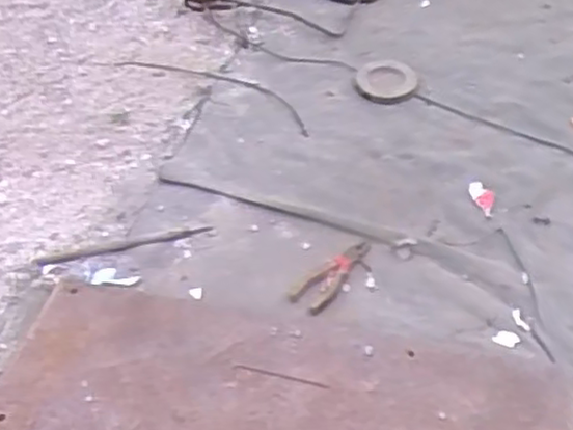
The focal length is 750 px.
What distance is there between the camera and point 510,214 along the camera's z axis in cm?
121.6

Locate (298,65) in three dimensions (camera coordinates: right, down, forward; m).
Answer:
(0.026, -0.324, 1.631)

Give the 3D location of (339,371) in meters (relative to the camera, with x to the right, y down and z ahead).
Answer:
(0.072, 0.210, 1.007)

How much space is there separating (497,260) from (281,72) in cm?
68.1

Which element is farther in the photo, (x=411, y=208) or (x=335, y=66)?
(x=335, y=66)

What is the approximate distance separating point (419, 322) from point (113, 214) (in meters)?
0.557

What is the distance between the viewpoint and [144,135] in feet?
4.860

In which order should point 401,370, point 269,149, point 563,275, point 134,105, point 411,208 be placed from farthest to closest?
1. point 134,105
2. point 269,149
3. point 411,208
4. point 563,275
5. point 401,370

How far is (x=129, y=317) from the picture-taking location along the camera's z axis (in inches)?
43.37

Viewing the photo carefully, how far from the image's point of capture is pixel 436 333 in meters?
1.060

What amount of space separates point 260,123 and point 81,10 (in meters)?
0.793

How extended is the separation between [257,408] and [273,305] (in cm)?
18.3

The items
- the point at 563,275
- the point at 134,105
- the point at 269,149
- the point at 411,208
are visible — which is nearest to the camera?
the point at 563,275

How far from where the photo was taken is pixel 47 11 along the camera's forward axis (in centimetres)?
200.0

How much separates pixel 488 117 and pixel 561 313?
0.468 m

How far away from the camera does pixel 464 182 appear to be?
129.0 centimetres

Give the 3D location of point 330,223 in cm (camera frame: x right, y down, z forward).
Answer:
(7.3, 1.5, 124.3)

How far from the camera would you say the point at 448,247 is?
1183 millimetres

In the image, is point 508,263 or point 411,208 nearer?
point 508,263

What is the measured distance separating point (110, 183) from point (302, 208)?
1.216ft

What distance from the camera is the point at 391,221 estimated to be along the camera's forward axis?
4.071ft

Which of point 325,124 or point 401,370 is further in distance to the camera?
point 325,124

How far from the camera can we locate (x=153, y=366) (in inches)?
40.23
